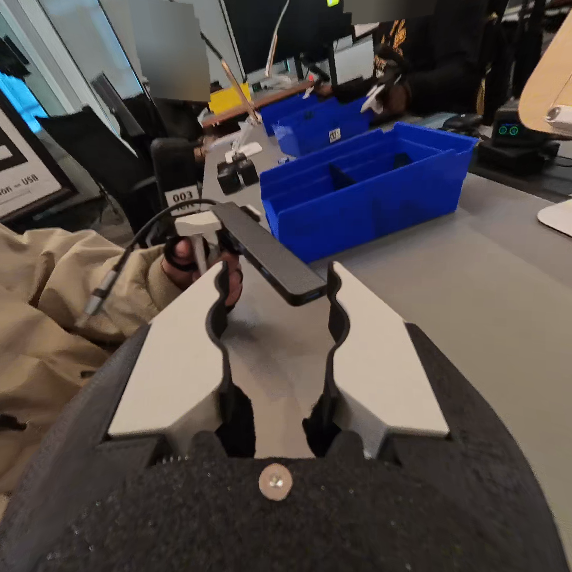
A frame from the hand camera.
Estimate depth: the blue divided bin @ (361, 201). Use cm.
It's 38.9 centimeters away.
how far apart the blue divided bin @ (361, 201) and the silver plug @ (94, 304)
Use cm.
My estimate is 34.1 centimeters.
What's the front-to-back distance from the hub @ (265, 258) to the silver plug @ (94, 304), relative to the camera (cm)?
My estimate is 6.2 centimeters.
